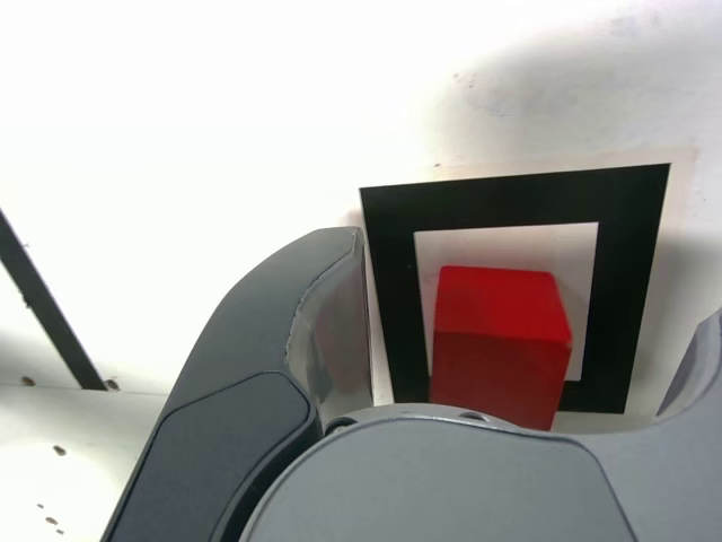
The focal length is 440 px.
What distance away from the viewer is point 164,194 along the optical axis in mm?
177

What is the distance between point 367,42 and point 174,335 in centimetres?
16.2

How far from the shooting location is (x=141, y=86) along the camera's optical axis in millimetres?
156

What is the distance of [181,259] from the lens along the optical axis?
0.630 ft

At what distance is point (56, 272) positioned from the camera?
0.21 meters

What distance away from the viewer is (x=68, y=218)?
0.20 metres

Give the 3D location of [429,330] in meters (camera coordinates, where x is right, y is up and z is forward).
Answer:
(0.030, -0.024, 0.182)

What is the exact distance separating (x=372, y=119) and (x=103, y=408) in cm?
23.9

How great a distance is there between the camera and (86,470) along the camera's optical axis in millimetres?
309

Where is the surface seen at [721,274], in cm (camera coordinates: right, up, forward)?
(12.1, -0.1, 14.5)

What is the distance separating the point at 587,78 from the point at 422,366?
124 millimetres

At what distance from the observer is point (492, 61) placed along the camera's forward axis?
128 mm

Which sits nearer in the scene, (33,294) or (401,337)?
(401,337)

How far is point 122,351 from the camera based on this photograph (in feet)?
0.77

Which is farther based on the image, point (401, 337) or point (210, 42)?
point (401, 337)

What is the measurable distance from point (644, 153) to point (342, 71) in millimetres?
96

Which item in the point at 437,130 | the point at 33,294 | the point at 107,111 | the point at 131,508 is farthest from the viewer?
the point at 33,294

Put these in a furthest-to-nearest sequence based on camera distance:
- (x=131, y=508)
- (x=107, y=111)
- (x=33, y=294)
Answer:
(x=33, y=294)
(x=107, y=111)
(x=131, y=508)

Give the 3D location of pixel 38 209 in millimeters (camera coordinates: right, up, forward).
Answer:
(-143, 28, 196)

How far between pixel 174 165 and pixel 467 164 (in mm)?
110

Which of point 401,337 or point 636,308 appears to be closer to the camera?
point 636,308

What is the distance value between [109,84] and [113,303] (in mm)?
106

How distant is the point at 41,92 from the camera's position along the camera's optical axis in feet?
0.54
